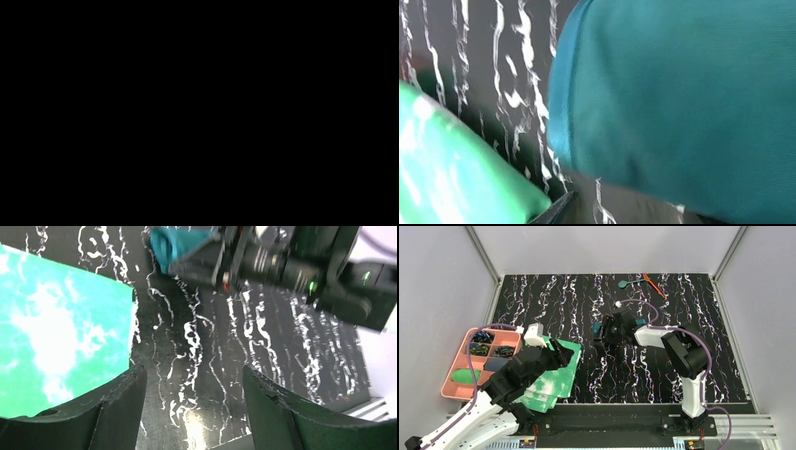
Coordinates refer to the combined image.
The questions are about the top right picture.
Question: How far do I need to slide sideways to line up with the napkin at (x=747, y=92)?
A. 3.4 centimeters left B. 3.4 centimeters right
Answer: B. 3.4 centimeters right

